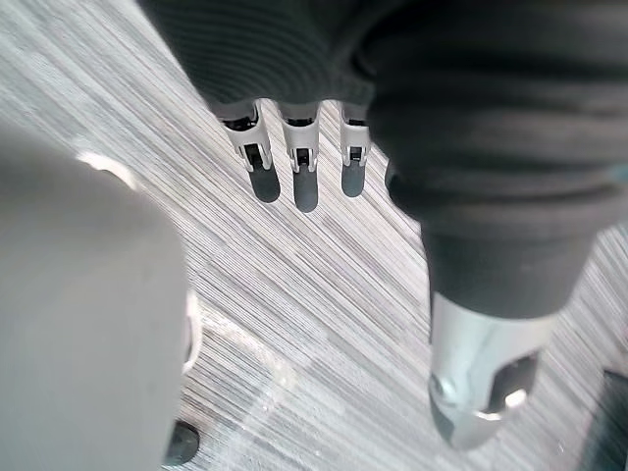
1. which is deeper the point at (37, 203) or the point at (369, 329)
The more distant is the point at (369, 329).
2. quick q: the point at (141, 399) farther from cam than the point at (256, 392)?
no
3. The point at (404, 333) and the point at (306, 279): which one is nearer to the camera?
The point at (306, 279) is closer to the camera.
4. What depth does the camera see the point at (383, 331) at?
Maybe 26.3 inches.
